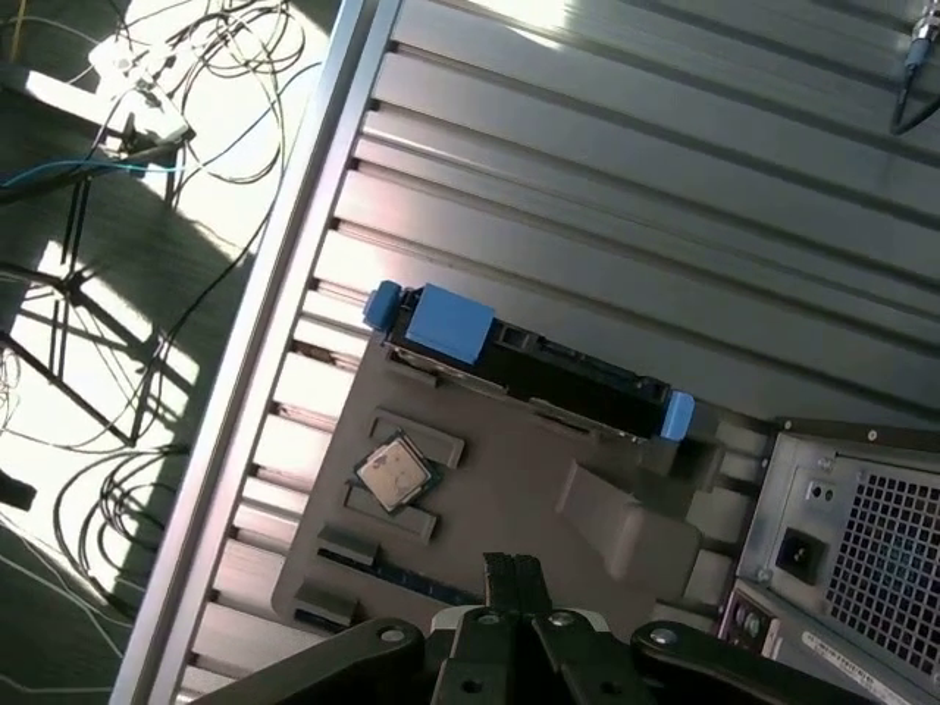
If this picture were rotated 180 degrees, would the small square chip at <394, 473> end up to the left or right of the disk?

Right.

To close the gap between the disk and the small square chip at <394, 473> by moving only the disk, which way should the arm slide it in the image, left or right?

Left.

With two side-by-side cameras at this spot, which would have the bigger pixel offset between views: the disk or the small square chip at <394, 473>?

The disk.

